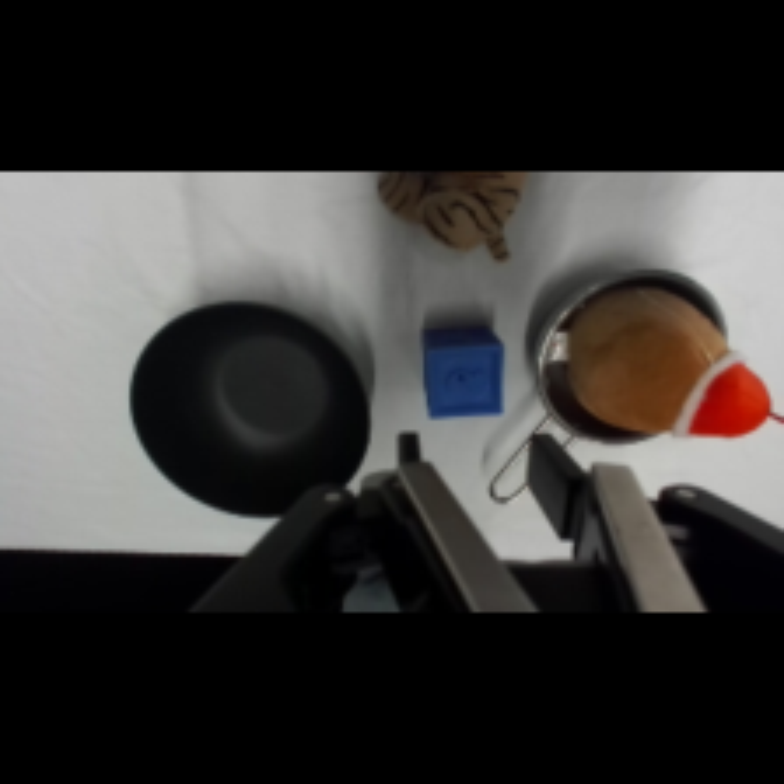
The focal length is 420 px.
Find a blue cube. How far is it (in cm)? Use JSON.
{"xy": [463, 369], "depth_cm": 31.2}
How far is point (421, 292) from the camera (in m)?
0.338
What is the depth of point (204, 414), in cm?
36.5
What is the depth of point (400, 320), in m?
0.347
